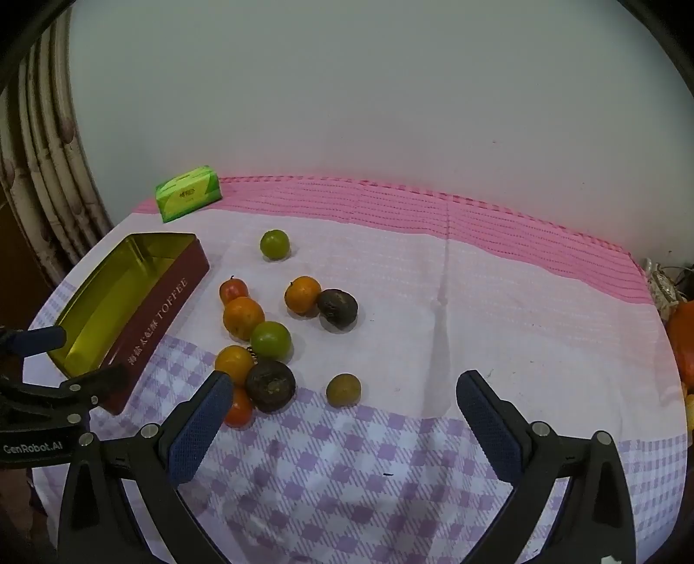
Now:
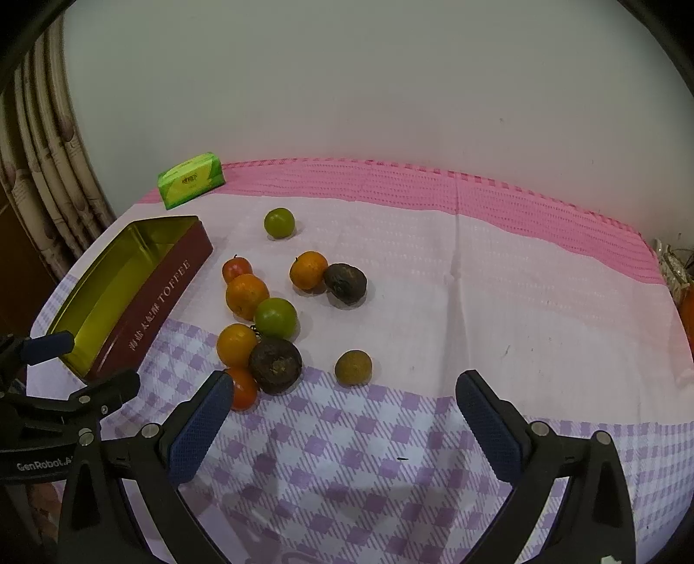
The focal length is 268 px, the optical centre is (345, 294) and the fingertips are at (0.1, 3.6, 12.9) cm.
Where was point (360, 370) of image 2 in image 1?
[349, 392]
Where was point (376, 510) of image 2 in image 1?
[363, 521]
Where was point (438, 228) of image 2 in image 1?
[427, 251]
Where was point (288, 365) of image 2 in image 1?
[282, 386]
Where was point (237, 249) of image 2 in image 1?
[233, 269]
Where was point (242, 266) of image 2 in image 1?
[238, 288]
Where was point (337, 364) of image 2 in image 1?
[328, 386]
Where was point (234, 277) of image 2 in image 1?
[231, 298]
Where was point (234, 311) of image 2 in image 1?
[230, 331]
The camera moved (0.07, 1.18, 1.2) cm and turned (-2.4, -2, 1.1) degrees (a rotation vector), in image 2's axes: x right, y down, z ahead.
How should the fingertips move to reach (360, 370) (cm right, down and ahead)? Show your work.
In image 1: (349, 392)
Lens distortion: small
With the camera's turn undone = (349, 392) rotated by (2.4, 2, -1.1) degrees = (360, 379)
Parallax in y = 379 - 370 = 9 px, too small to triangulate
Estimated depth ~ 17.7 cm
Right of the camera = (x - centre x) * depth / focal length = (360 - 345) * 17.7 / 268 = 1.0 cm
Down from the camera = (y - centre y) * depth / focal length = (370 - 294) * 17.7 / 268 = 5.0 cm
From the fingertips = (right, down, depth) - fingertips = (1.0, 5.0, 17.7) - (0.1, 3.6, 12.9) = (0.9, 1.4, 4.8) cm
Would the fingertips close on that exact spot? no
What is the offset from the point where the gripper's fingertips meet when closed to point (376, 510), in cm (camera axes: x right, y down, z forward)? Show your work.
In image 1: (363, 521)
Lens distortion: too large to triangulate
Estimated depth ~ 12.6 cm
Right of the camera ~ 1.9 cm
Down from the camera ~ 13.5 cm
From the fingertips = (right, down, depth) - fingertips = (1.9, 13.5, 12.6) - (0.1, 3.6, 12.9) = (1.8, 9.9, -0.3) cm
Would the fingertips close on that exact spot? no
